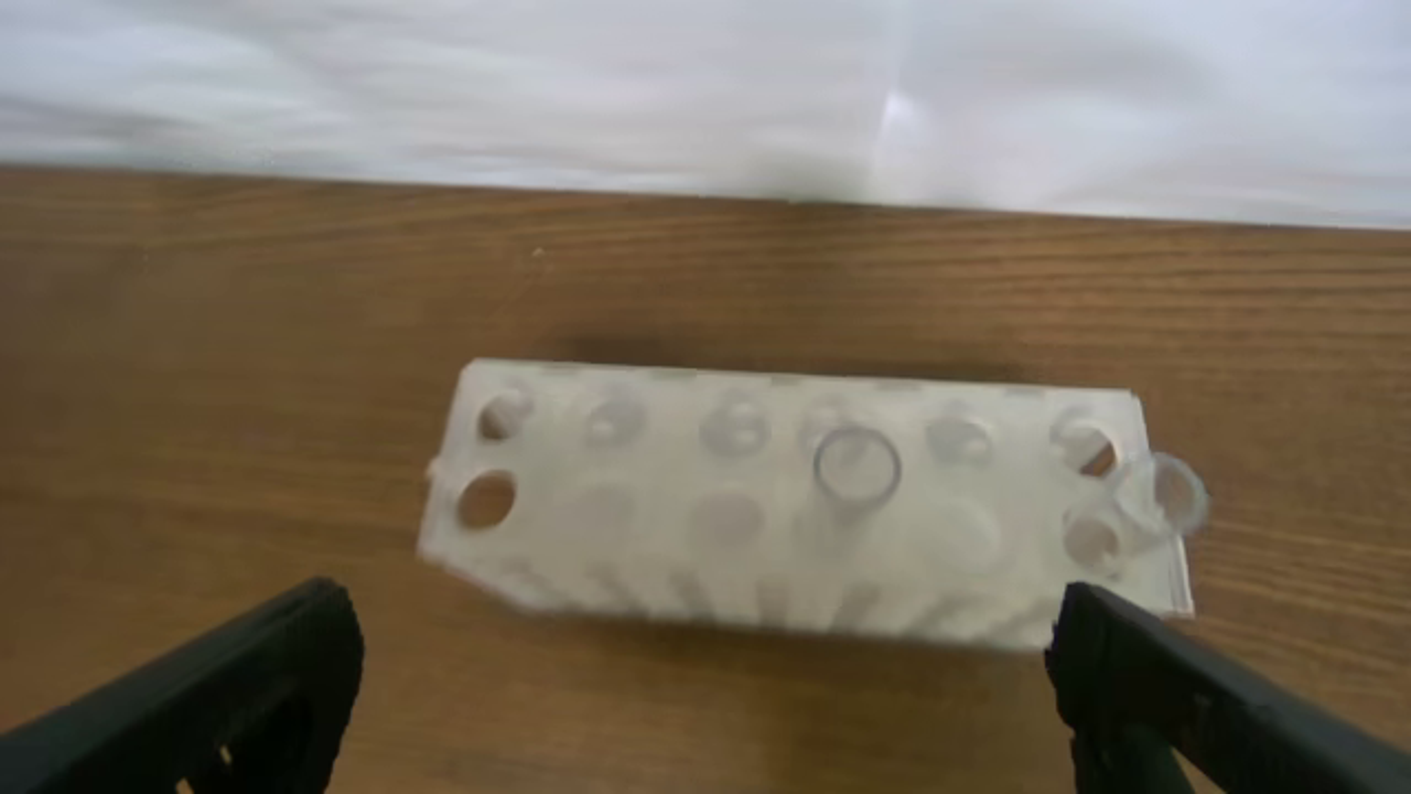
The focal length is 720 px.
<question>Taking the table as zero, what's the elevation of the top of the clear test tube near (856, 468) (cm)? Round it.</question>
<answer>9</answer>
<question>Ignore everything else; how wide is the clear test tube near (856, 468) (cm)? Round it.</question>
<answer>2</answer>
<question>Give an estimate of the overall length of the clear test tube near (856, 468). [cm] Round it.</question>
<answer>3</answer>
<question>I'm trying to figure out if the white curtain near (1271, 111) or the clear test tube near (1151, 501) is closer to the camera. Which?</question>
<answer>clear test tube</answer>
